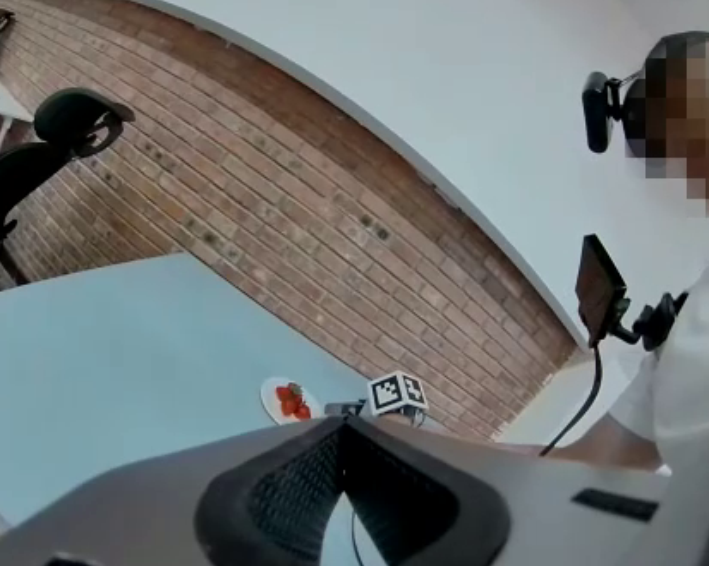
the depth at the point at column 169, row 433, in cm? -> 28.0 cm
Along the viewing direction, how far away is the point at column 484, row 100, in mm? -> 669 mm
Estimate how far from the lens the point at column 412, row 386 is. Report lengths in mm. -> 438 mm
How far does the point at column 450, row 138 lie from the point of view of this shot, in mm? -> 685 mm
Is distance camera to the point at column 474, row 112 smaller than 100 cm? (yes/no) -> Yes
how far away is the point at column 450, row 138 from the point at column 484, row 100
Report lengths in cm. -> 18.9 cm
